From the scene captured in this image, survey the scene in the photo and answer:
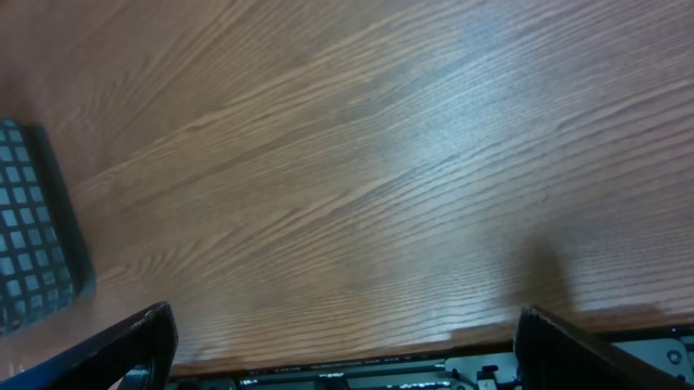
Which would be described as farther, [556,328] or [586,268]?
[586,268]

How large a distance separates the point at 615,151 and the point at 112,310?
0.77 metres

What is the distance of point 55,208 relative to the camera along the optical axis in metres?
0.61

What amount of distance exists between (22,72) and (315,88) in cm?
62.8

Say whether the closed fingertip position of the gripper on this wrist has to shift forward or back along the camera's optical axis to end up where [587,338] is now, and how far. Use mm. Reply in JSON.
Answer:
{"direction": "back", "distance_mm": 23}

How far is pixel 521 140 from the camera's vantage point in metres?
0.34

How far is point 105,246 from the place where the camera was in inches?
24.22

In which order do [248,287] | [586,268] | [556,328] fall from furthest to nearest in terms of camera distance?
[248,287] → [586,268] → [556,328]

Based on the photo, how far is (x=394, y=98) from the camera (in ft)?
1.25

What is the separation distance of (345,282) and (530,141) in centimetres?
25.6

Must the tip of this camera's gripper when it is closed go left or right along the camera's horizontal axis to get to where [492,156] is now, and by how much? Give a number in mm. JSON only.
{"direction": "right", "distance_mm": 148}

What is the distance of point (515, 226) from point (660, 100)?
0.515 ft

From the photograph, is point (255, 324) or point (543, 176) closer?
point (543, 176)

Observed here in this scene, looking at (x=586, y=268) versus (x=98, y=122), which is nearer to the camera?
(x=586, y=268)

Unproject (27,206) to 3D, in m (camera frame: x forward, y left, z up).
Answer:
(0.572, 0.520, -0.021)

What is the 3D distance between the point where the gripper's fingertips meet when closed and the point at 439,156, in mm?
302

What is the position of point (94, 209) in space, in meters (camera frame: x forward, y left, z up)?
(0.616, 0.440, -0.028)

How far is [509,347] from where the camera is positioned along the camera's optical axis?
1.093ft

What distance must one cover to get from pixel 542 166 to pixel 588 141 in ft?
0.14

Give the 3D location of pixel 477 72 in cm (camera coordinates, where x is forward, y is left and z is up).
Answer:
(34.6, -13.2, 12.0)

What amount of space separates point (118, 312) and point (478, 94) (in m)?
0.68

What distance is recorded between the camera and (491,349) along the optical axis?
34.5 centimetres

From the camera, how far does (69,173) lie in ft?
2.08

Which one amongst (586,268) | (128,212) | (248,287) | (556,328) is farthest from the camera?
(128,212)

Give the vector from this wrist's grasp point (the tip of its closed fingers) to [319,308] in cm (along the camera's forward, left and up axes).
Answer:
(35.6, 3.1, -11.2)

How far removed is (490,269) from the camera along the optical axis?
0.36 metres

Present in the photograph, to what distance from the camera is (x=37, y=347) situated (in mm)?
750
